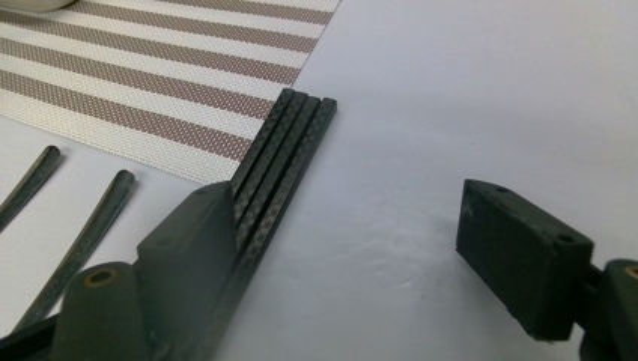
Input: Which is nearer to us in this shot, the spot at pixel <280, 84> or the spot at pixel <559, 205>?
Output: the spot at pixel <559, 205>
Input: Tell me the distance from the camera to the spot at pixel <181, 273>. In inches, please.
Output: around 2.3 inches
Input: Find the distance between the spot at pixel <291, 69> and the camera. In inches, please.
Output: around 6.2 inches
Input: The spot at pixel <393, 97> — depth, in inches?
Output: around 5.6 inches
